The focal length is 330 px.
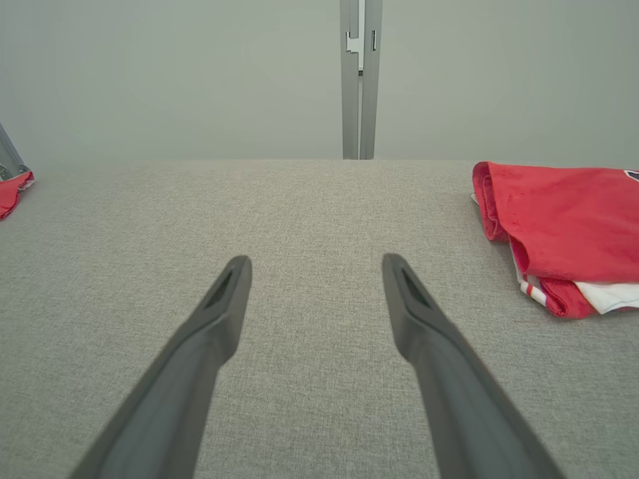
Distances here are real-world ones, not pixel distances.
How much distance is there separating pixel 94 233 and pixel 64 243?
1.24 inches

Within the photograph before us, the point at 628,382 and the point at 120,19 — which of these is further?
the point at 120,19

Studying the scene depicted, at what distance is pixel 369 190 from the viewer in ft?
1.28

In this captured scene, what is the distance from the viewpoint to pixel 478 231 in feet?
1.03

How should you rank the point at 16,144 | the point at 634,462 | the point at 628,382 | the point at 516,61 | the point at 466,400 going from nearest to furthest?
the point at 466,400
the point at 634,462
the point at 628,382
the point at 516,61
the point at 16,144

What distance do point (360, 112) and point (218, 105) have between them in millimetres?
331

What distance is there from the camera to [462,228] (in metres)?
0.32

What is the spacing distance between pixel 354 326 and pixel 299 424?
0.245 ft

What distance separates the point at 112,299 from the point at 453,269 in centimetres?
28.8

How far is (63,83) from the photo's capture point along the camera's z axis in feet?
2.52

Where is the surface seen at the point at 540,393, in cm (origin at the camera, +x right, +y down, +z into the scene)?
(13.3, 9.3, 20.0)

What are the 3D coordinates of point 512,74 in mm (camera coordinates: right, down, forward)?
(378, -325, 648)

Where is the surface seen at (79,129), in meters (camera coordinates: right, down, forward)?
(-0.650, -0.299, 0.843)

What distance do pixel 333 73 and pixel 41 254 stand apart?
61.0 centimetres

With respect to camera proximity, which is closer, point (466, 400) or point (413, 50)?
point (466, 400)

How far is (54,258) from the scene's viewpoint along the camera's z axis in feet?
1.04

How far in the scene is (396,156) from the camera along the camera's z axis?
2.560ft

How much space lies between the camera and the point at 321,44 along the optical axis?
2.165 feet

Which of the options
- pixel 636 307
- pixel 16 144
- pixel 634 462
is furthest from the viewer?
pixel 16 144

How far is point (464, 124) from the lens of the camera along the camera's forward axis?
0.72 metres

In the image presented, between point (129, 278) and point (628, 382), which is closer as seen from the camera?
point (628, 382)

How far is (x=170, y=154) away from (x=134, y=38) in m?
0.27

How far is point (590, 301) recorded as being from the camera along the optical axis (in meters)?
0.23
